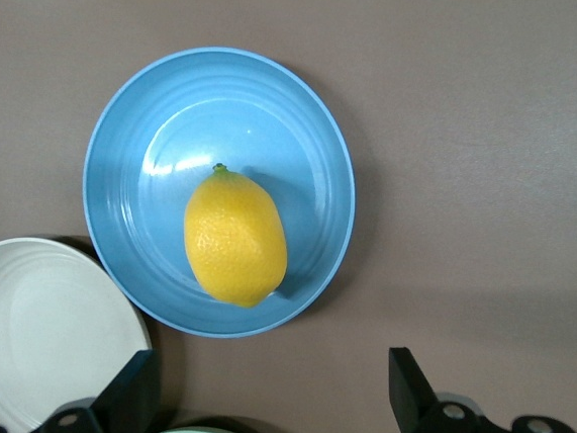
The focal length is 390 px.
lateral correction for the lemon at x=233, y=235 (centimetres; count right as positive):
-2.7
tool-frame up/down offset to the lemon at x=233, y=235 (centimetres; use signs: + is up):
3.9
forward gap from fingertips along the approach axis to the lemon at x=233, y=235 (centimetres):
6.6
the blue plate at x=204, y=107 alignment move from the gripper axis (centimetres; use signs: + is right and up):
[-5.7, 12.0]
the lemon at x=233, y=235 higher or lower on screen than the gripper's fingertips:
higher
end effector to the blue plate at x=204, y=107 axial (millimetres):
132
